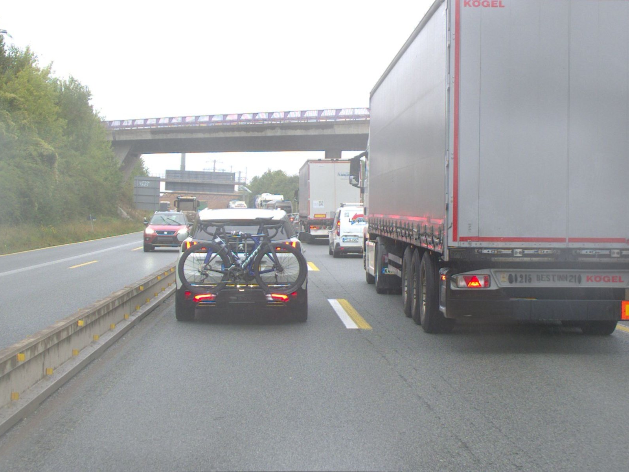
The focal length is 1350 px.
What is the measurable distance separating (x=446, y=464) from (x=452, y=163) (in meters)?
6.35

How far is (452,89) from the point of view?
46.0 ft

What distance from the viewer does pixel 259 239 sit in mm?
17108

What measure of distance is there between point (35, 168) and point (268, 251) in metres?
54.2

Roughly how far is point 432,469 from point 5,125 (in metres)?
62.9

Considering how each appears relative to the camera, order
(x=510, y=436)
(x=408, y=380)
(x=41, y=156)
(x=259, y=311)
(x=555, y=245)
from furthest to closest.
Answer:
(x=41, y=156) > (x=259, y=311) > (x=555, y=245) > (x=408, y=380) > (x=510, y=436)

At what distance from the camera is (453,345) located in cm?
1418

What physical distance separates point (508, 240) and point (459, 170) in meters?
0.88

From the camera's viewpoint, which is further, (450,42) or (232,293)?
(232,293)

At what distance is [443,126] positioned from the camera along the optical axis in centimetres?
1402

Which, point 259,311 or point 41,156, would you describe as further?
point 41,156

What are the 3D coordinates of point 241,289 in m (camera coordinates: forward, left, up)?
(17.51, 0.94, -0.69)

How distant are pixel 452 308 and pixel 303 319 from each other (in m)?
4.54

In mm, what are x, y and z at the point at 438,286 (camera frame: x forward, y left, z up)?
(17324, -1590, -636)

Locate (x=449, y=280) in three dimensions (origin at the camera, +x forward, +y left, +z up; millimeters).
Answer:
(14160, -1418, -462)

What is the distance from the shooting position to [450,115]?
14.1 metres

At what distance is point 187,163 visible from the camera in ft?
55.8

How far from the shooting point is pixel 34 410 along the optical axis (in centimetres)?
961

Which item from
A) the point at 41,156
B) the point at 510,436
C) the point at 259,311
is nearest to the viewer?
the point at 510,436

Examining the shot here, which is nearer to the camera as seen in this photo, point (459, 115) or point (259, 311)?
point (459, 115)

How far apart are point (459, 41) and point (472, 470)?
6827 millimetres

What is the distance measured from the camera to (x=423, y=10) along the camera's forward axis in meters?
14.1

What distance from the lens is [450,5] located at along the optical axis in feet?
45.9
